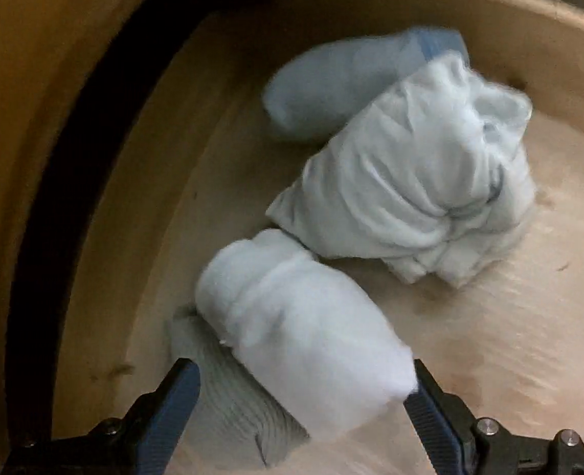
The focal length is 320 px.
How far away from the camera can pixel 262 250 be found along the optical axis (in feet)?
0.448

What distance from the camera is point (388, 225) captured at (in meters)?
0.110

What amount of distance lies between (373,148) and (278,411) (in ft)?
0.389

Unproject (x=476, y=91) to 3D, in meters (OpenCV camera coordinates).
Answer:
(0.067, -0.056, 0.093)

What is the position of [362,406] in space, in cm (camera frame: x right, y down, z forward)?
(2.4, 5.7, 9.4)

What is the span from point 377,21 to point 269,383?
170 millimetres

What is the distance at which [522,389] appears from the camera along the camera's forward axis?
98 mm

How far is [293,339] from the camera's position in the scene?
106 millimetres

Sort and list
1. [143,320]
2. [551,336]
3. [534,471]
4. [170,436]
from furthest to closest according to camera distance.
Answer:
[143,320], [551,336], [170,436], [534,471]

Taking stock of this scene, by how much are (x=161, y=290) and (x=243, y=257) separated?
104 millimetres

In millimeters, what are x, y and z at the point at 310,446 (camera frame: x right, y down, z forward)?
(9, 110, 139)

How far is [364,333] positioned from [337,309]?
0.014 m

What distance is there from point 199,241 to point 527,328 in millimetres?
191

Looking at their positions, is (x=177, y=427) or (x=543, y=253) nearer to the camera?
(x=177, y=427)

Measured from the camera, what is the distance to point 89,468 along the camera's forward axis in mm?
48

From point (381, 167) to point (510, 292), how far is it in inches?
3.14

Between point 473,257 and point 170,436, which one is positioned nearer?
point 170,436

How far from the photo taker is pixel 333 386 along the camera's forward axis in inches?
3.83

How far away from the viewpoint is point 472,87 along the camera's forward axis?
9.3 cm

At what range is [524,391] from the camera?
97 mm

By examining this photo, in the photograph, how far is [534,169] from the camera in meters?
0.113

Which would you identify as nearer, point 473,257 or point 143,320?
point 473,257

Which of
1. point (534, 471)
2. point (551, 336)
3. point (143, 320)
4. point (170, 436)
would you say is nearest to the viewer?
point (534, 471)
